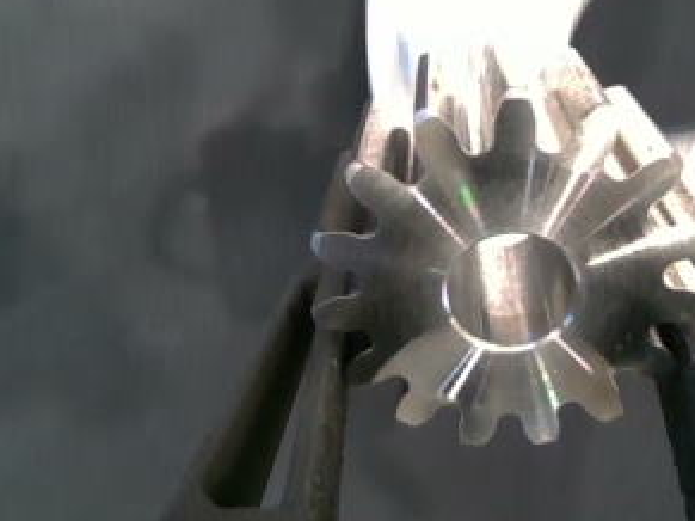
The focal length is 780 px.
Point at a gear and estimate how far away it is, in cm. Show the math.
Pixel: (521, 268)
Endpoints: (378, 380), (644, 115)
Size in pixels = √((644 - 378)² + (380 - 115)²) = 375 px
Actual size ≈ 4.9 cm
Distance = focal length × actual size / size in pixels = 780 × 4.9 / 375 = 10.2 cm
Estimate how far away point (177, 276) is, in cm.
20.6
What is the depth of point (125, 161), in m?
0.191
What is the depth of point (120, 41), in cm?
17.8
